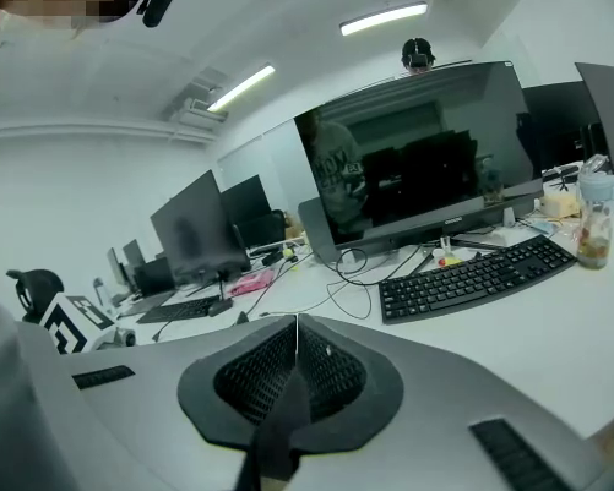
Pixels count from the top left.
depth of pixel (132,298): 42.1 inches.
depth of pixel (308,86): 92.6 inches.
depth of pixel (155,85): 65.3 inches.
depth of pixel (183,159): 111.8 inches.
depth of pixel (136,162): 81.5 inches.
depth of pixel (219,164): 129.2 inches.
